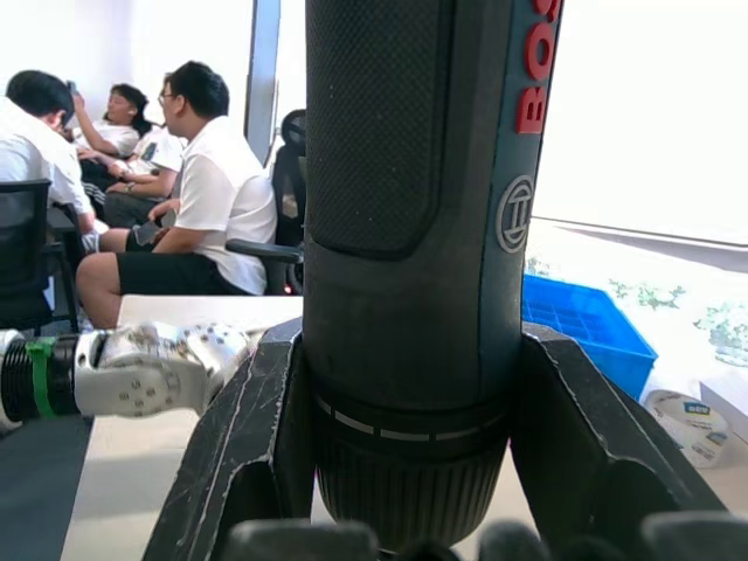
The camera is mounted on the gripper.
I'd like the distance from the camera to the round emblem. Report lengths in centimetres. 6.4
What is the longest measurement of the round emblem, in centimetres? 1.1
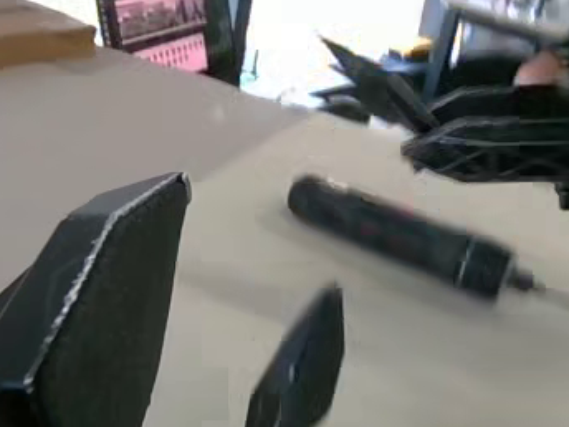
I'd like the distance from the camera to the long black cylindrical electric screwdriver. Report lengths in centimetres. 44.8
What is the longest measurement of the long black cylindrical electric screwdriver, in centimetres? 19.0
